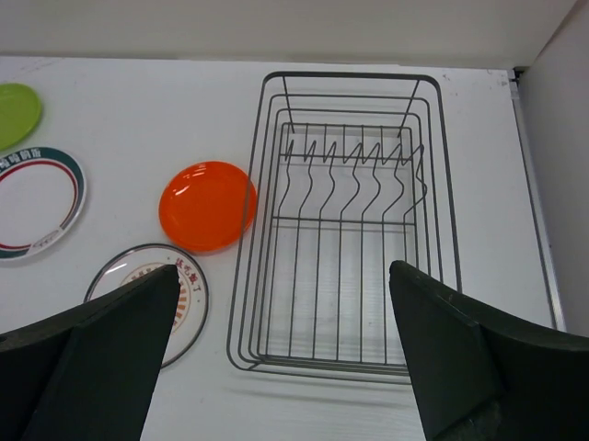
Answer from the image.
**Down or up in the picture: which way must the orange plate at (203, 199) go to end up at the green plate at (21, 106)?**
up

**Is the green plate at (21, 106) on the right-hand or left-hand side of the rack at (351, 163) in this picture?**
left

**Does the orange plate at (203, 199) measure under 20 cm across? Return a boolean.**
True

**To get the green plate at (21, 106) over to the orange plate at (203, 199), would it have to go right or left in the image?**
right

